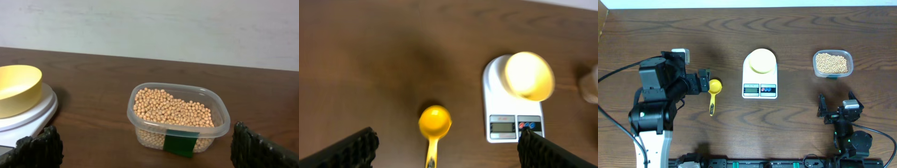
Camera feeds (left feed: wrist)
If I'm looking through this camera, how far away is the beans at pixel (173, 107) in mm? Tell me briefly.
301 mm.
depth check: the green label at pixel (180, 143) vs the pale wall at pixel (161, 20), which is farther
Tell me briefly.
The pale wall.
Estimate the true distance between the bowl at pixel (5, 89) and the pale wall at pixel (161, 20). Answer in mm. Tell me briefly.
Somewhere around 451 mm.
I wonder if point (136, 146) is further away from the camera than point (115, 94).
No
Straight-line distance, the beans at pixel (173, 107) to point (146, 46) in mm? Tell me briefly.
roughly 348 mm
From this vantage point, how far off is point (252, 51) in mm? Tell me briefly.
The depth is 601 mm.
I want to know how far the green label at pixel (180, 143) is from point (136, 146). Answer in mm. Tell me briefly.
I get 76 mm.
